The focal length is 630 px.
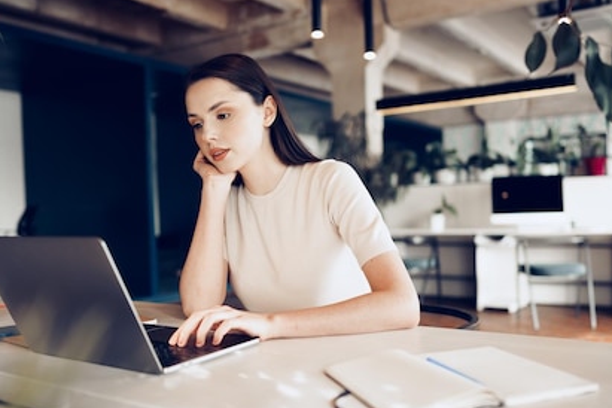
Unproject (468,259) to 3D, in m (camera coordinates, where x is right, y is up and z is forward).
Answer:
(1.83, -0.63, 7.05)

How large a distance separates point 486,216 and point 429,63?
310 cm

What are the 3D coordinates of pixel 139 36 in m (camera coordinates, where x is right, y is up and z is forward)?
(-1.91, 1.92, 7.30)

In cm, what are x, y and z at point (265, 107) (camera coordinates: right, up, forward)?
(-11, 27, 175)

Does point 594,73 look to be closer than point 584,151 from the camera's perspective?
Yes

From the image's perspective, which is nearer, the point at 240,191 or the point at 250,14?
the point at 240,191

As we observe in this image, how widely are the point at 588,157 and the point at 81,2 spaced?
18.1 feet

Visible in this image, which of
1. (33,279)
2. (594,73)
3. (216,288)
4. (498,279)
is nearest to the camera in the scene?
(594,73)

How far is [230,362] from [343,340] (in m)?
0.24

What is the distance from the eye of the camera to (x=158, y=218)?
934cm

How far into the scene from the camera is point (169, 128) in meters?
9.17

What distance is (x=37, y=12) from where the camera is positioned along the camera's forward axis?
6333 millimetres

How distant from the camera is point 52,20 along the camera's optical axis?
692 cm

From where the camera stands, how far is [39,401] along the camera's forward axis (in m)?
0.90

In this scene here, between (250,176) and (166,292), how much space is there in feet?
19.3

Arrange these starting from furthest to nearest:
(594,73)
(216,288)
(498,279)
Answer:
(498,279) > (216,288) > (594,73)

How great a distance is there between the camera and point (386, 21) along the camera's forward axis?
21.1ft

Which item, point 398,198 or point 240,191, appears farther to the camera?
point 398,198

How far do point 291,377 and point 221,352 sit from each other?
0.17 meters

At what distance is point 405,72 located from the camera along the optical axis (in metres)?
11.0

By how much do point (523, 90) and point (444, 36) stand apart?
326cm

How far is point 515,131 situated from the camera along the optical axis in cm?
1354

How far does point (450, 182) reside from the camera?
725cm
